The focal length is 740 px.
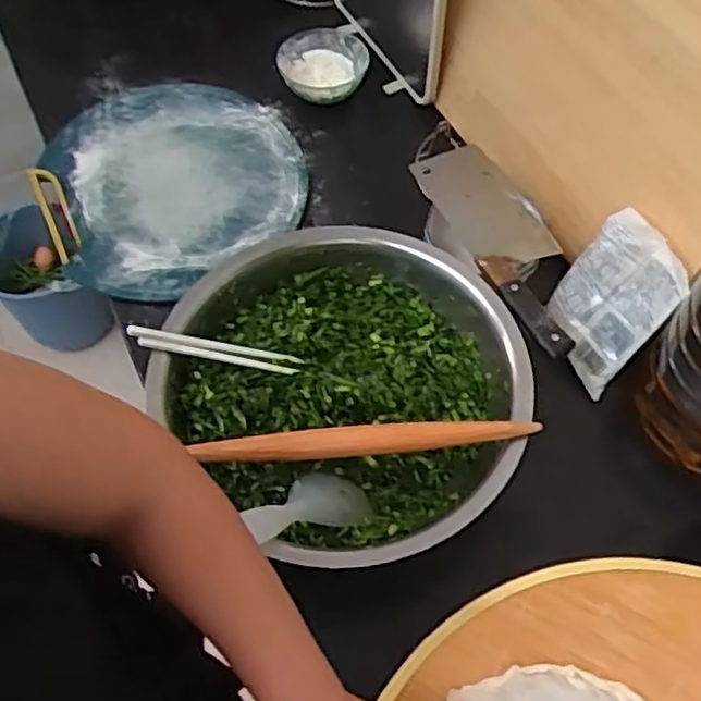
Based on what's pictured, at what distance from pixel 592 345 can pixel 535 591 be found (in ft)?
0.942

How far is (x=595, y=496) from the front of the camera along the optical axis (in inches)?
29.91

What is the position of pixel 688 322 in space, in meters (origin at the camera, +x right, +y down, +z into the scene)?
(0.303, -0.025, 0.660)

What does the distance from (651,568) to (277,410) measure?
1.124 ft

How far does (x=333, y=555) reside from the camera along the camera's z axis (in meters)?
0.585

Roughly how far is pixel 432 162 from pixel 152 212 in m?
0.339

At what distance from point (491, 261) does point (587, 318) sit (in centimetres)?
11.6

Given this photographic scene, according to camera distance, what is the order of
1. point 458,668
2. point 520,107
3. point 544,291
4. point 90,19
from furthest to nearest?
1. point 90,19
2. point 520,107
3. point 544,291
4. point 458,668

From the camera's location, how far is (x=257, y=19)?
1.121m

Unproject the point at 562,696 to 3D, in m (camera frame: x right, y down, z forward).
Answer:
(0.148, 0.241, 0.513)

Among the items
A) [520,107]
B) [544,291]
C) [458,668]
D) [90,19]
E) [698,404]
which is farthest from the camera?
[90,19]

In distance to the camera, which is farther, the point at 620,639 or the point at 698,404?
the point at 698,404

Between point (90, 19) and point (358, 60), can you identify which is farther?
point (90, 19)

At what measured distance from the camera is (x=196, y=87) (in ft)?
3.221

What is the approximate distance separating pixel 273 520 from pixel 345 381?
15.2 cm

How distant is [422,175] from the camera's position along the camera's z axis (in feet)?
2.589

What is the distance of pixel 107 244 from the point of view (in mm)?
859

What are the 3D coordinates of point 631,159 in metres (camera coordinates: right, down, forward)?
(0.300, -0.204, 0.784)

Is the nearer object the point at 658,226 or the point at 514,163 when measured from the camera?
the point at 658,226

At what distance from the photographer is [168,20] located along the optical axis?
3.687 ft

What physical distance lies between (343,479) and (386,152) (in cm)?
47.8

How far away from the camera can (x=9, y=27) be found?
45.59 inches

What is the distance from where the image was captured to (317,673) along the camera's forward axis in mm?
462
